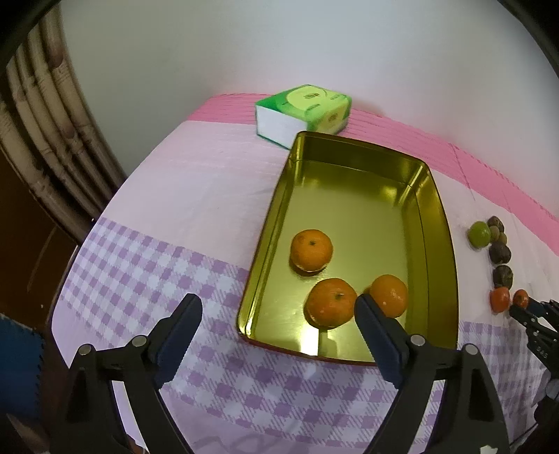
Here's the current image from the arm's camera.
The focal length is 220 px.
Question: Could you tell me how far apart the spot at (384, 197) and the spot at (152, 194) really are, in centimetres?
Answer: 30.7cm

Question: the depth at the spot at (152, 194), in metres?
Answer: I'd estimate 0.257m.

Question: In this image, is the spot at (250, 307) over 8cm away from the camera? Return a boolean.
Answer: true

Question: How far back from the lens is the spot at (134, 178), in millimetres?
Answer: Approximately 277mm.

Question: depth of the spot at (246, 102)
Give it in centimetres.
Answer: Maybe 39.0cm.

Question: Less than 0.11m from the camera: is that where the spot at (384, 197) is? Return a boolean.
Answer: false

